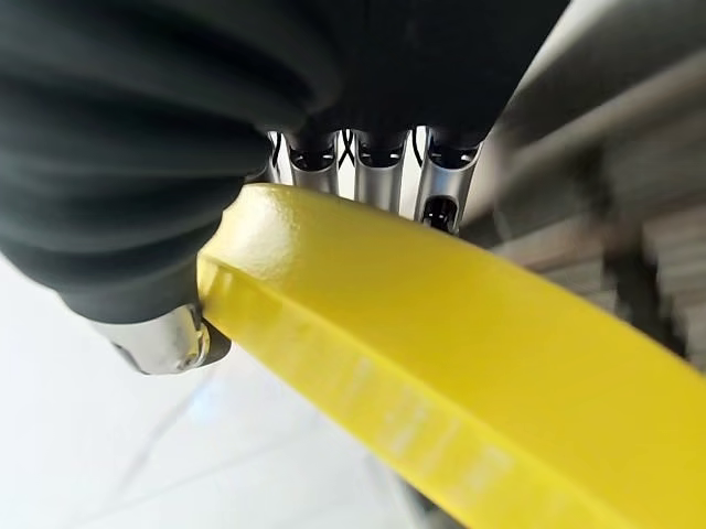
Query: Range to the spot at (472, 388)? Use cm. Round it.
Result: ~7 centimeters.
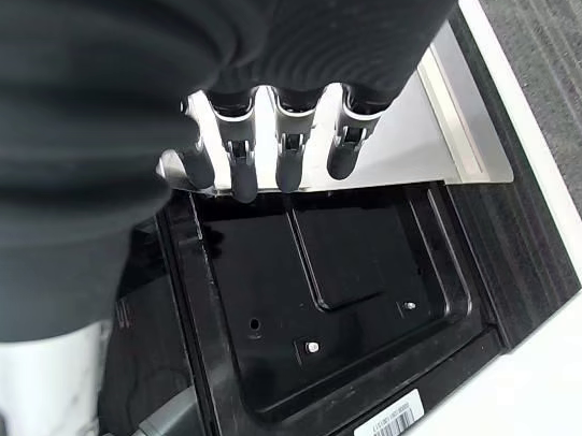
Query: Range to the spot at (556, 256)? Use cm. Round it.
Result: ~42 centimeters.
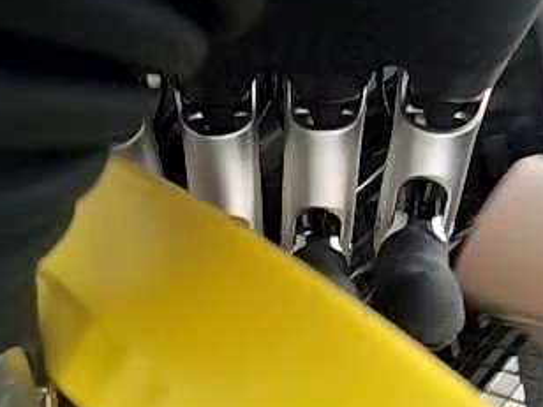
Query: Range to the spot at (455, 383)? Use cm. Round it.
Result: ~7 centimeters.
